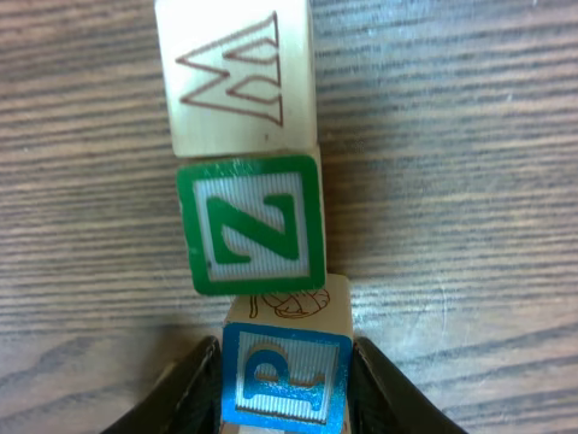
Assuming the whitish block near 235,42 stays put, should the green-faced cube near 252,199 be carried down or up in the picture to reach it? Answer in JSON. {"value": "up"}
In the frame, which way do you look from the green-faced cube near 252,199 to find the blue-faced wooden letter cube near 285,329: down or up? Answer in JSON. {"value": "down"}
